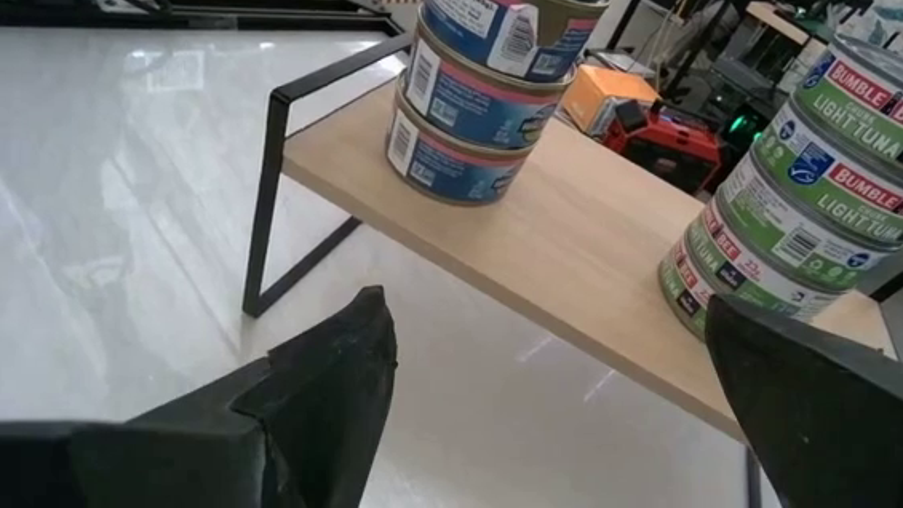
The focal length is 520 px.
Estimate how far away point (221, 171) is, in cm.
44.8
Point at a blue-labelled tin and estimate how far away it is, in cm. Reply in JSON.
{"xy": [512, 26], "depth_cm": 22.3}
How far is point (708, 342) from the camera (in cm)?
10.9
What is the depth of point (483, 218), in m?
0.301
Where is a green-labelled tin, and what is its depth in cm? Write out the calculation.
Pixel: (881, 206)
Opposite edges: (828, 220), (864, 157)
Span in pixels = √((864 - 828)² + (220 - 157)²) = 73 px
Physical span ≈ 3.1 cm
Distance from the camera = focal length × physical span / span in pixels = 520 × 3.1 / 73 = 22.1 cm
